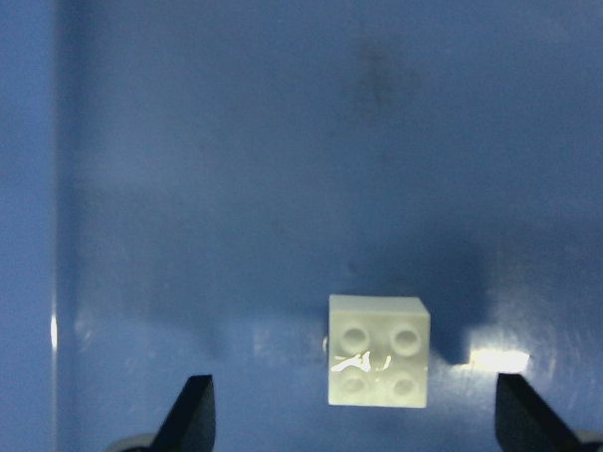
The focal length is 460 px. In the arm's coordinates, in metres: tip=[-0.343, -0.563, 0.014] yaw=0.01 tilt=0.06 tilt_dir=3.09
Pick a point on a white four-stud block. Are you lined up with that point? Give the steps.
White four-stud block: pixel (379, 333)
Spot straight below the gripper: (356, 380)
Error right in the picture ≈ 0.007 m
Error up in the picture ≈ 0.020 m
Picture right, in the arm's axes = (cos(yaw), sin(yaw)) = (cos(0.01), sin(0.01)) = (1.000, 0.010)
Picture up, in the arm's axes = (-sin(yaw), cos(yaw)) = (-0.010, 1.000)
Move = error right × picture right + error up × picture up = 0.007 × (1.000, 0.010) + 0.020 × (-0.010, 1.000) = (0.007, 0.020) m
Goal = tip + move = (-0.343, -0.563) + (0.007, 0.020) = (-0.336, -0.543) m
Length of the move = √(0.007² + 0.020²) = 0.021 m
Lined up (within 0.02 m)? 0.021 ≥ 0.02, so no
